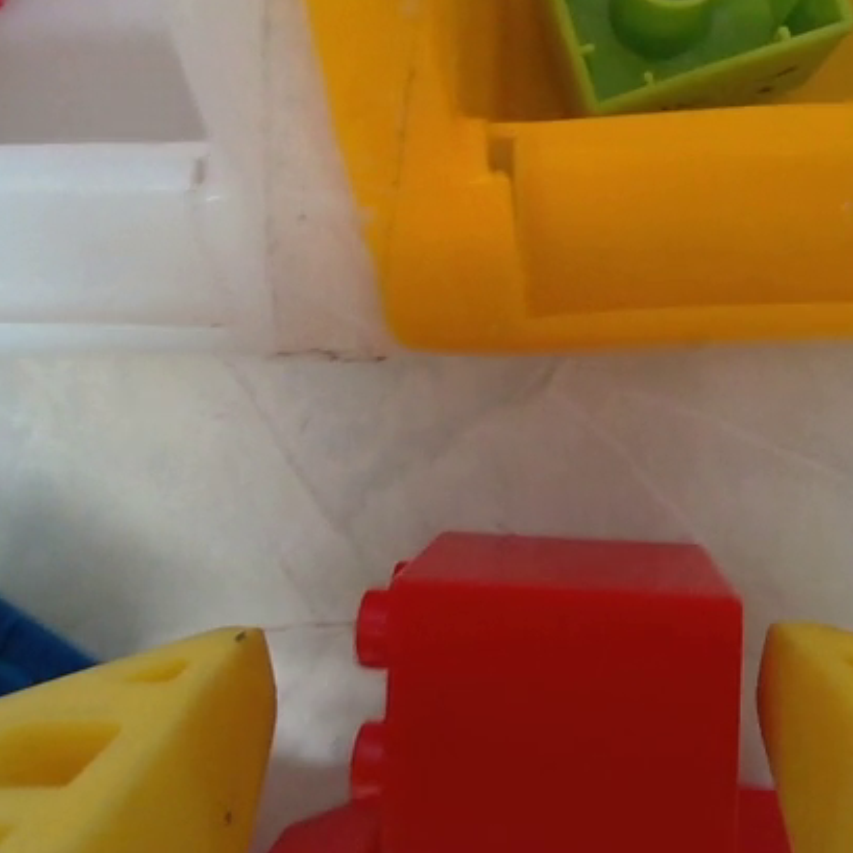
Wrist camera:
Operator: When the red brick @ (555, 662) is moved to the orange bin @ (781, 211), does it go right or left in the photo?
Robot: right
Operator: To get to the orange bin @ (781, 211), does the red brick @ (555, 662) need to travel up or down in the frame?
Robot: up
